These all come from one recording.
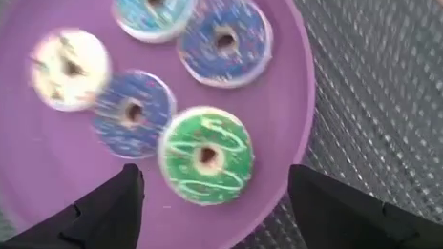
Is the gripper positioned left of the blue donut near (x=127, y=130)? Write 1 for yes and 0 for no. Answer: 0
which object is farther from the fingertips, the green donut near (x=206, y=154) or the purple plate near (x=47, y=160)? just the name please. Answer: the purple plate
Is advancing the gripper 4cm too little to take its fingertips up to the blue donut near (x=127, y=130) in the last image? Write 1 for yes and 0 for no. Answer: 1
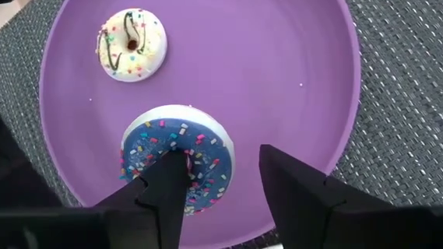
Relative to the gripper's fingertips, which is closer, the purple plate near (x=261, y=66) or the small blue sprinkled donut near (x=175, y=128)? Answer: the small blue sprinkled donut
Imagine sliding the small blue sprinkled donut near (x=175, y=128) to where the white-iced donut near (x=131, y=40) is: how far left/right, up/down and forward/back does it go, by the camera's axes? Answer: left 3.5cm; up 5.2cm; forward 7.2cm
